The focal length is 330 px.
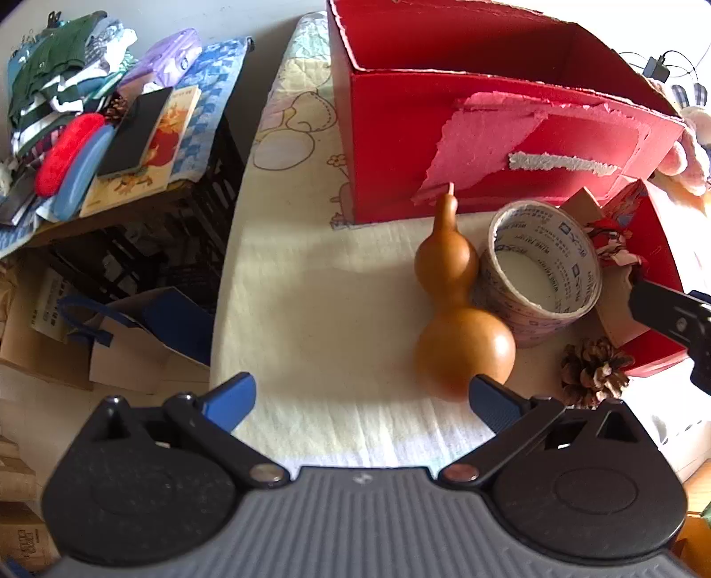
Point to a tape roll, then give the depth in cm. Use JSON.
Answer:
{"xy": [541, 276], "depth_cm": 18.5}

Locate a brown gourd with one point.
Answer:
[457, 306]

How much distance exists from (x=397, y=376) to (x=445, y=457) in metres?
0.048

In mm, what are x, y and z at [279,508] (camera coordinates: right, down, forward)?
(-15, 37, 48)

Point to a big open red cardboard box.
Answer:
(489, 133)

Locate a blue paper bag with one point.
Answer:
(147, 329)

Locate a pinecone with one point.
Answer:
(593, 371)

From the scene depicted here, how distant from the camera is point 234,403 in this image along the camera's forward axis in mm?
110

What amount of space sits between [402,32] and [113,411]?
321mm

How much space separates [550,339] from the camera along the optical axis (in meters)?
0.169

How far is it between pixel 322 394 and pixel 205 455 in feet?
0.301

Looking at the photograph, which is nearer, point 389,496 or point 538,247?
point 389,496

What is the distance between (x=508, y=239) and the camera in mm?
189

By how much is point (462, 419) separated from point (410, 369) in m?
0.038

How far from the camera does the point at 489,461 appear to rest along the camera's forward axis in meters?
0.064

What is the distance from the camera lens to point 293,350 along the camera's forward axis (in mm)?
165

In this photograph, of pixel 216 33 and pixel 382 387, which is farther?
pixel 216 33

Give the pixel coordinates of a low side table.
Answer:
[169,198]

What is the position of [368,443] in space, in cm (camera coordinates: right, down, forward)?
(0.1, 7.1, 14.9)

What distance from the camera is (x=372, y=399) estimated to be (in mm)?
157

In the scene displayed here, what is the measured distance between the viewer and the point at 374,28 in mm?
216

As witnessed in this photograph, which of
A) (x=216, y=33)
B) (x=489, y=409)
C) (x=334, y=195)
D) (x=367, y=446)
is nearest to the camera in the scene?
(x=489, y=409)

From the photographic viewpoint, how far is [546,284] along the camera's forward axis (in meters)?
0.182
